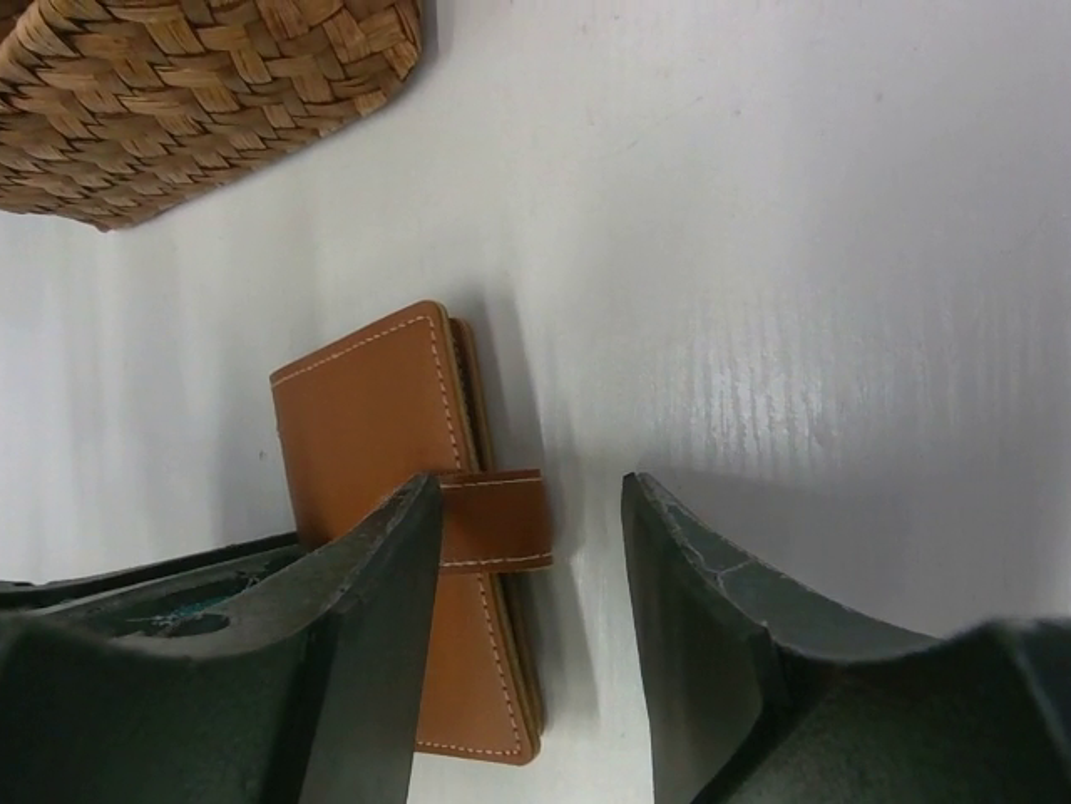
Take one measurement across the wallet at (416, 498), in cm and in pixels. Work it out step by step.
Physical span ≈ 10.8 cm
Endpoints: (341, 340), (536, 750)
Apparent span = √((536 - 341)² + (750 - 340)²) = 454 px
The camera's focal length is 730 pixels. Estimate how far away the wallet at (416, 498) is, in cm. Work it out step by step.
Depth = focal length · physical span / apparent span = 730 · 10.8 / 454 = 17.4 cm
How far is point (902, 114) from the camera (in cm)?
11.9
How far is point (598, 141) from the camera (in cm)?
15.4
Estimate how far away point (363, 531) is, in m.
0.108
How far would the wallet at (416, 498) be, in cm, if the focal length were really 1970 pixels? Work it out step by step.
Depth = focal length · physical span / apparent span = 1970 · 10.8 / 454 = 46.9 cm
